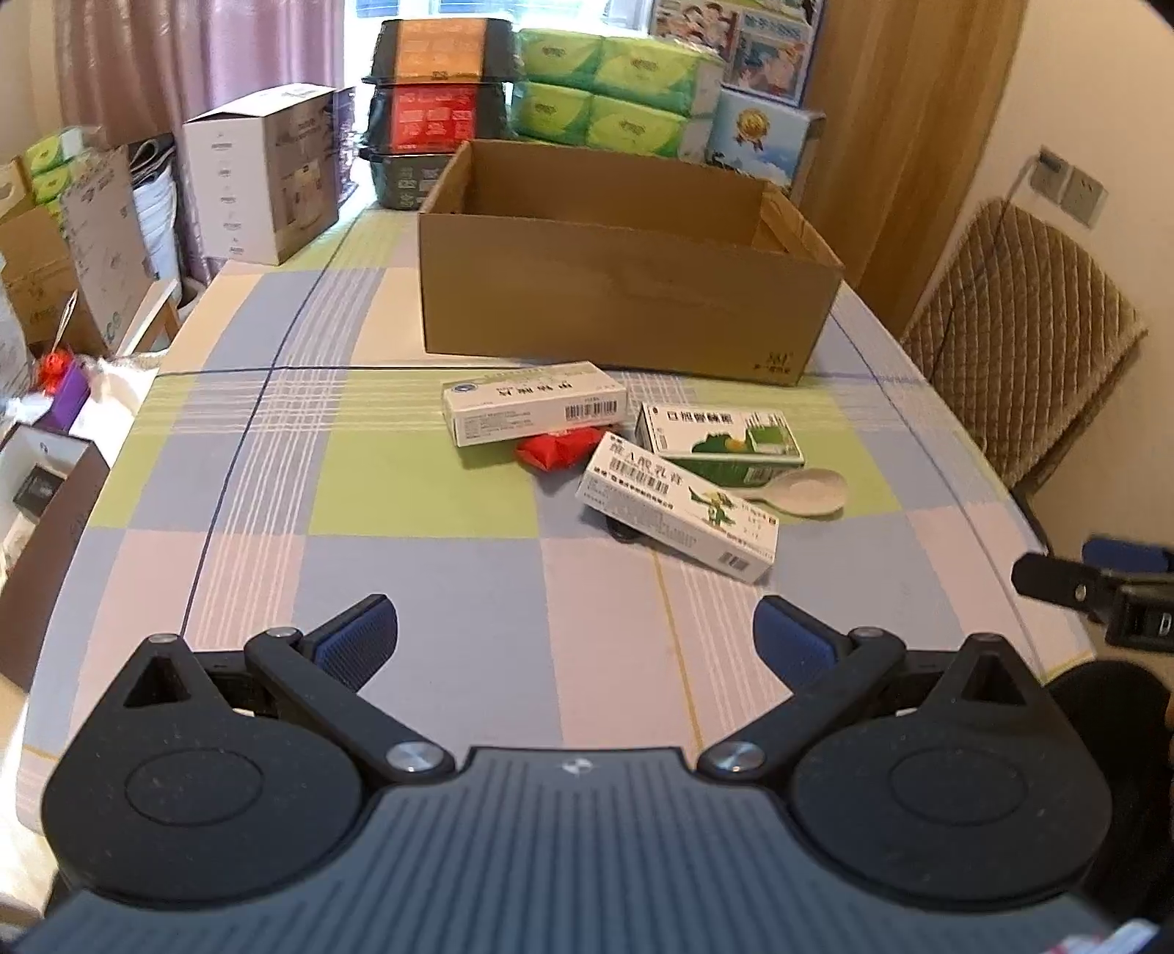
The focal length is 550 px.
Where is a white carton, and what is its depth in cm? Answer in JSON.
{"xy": [629, 485], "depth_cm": 31.5}
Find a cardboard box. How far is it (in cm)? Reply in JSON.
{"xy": [617, 260], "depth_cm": 38.2}
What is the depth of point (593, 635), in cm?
29.4
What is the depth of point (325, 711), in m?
0.067
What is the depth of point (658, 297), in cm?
40.7
